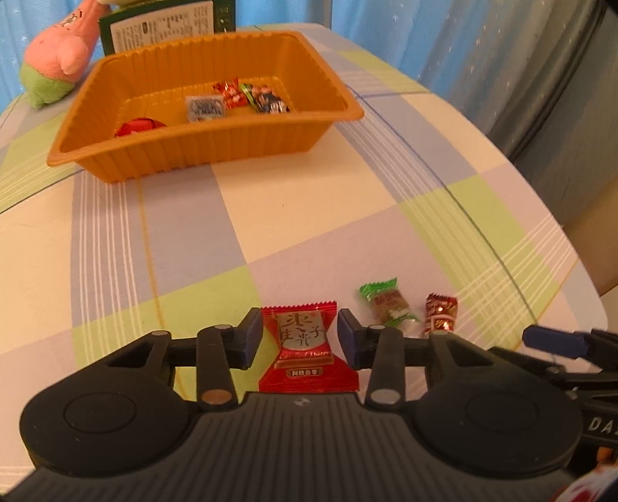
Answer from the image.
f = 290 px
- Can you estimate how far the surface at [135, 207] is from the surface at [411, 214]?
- 24.6 centimetres
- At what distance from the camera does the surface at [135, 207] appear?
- 22.0 centimetres
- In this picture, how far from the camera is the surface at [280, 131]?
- 22.9 centimetres
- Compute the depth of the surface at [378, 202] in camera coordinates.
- 25.4 centimetres
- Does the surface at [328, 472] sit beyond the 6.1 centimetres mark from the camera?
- no
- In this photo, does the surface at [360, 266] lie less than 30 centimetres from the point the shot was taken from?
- yes
